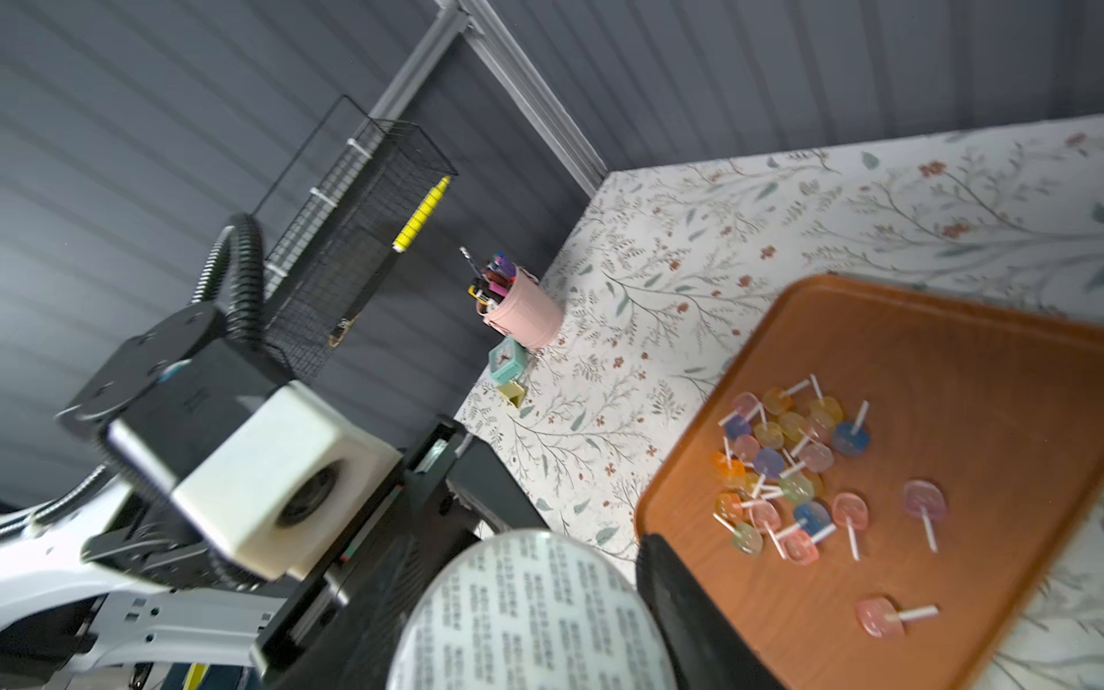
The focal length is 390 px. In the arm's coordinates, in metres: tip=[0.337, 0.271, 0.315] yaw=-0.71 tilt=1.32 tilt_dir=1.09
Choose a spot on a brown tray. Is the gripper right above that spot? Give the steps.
Brown tray: pixel (979, 382)
Where the gripper would land: (537, 559)
Gap right in the image ≈ 0.160 m
Gap up in the image ≈ 0.142 m
Image right, in the arm's axes = (cos(yaw), sin(yaw)) = (cos(-0.71), sin(-0.71)) = (0.758, -0.652)
Image up, in the arm's axes = (-sin(yaw), cos(yaw)) = (0.652, 0.758)
Move = gap right × image right + gap up × image up = 0.160 × (0.758, -0.652) + 0.142 × (0.652, 0.758) = (0.214, 0.003) m
New position = tip + move = (0.337, 0.271) + (0.214, 0.003) = (0.551, 0.274) m
Length of the move = √(0.214² + 0.003²) = 0.214 m
Lined up (within 0.02 m)? 0.214 ≥ 0.02, so no
